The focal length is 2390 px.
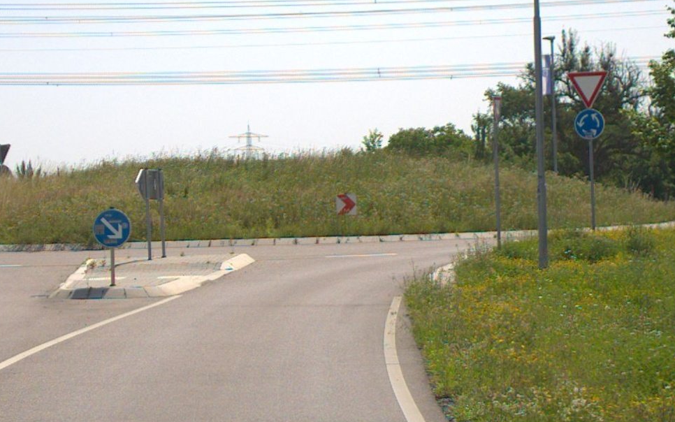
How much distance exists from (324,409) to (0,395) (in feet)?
8.86

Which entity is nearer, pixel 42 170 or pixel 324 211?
pixel 324 211

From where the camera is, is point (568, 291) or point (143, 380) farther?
point (568, 291)

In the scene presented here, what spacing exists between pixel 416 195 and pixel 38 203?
9.61 m

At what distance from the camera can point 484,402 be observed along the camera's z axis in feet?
55.7

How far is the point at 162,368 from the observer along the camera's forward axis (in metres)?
21.4

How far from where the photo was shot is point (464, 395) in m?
18.5

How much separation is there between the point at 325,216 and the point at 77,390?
39310 mm

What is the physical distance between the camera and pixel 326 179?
6195 centimetres

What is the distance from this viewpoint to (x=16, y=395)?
18.4 metres

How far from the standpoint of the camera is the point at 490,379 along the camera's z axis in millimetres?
18880

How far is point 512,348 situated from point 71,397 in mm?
4843

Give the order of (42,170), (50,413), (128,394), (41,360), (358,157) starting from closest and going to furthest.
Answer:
(50,413) < (128,394) < (41,360) < (358,157) < (42,170)

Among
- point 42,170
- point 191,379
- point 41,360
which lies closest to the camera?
point 191,379

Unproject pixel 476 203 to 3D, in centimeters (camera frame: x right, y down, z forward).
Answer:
(351, -18, 6039)

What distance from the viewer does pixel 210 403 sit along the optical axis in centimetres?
1779

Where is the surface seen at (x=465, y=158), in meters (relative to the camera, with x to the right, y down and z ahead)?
(3.60, -1.47, 67.85)

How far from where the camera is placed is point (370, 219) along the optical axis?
58103 mm

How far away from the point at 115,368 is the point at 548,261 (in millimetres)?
16676

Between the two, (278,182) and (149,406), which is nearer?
(149,406)

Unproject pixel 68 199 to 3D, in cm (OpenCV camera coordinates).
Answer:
(-681, -30, 6042)

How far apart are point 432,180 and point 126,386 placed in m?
43.1

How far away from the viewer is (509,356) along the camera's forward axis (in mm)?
19451
